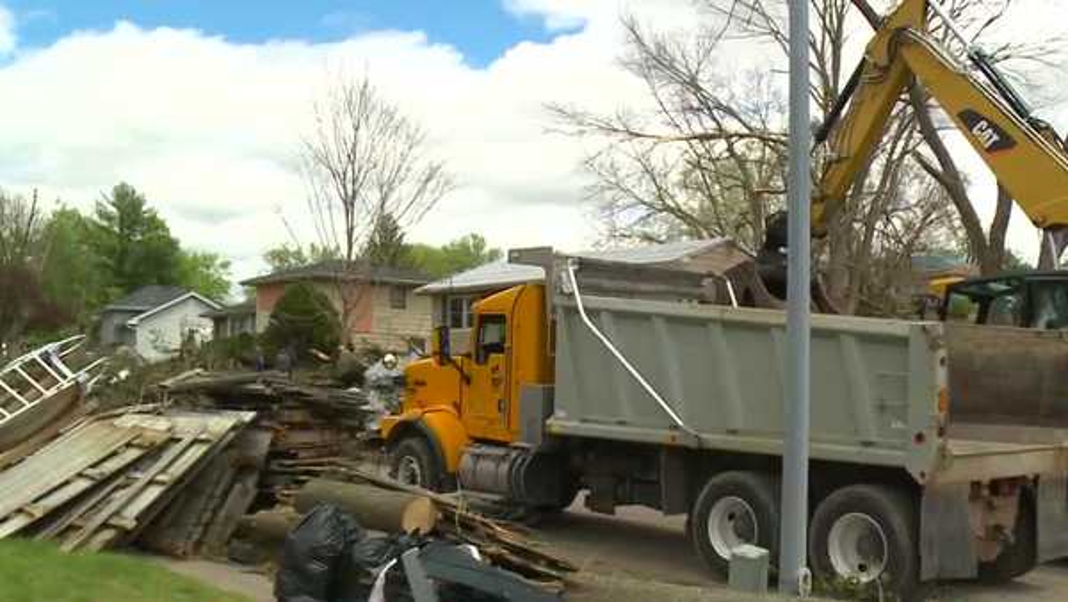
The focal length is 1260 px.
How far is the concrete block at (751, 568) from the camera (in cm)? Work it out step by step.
Edges: (749, 544), (749, 591)
True size ≈ 28.1 cm
Size in the image = 591 - 544 = 47 px
Distance = focal length × true size / size in the image = 1260 × 28.1 / 47 = 753.3 cm
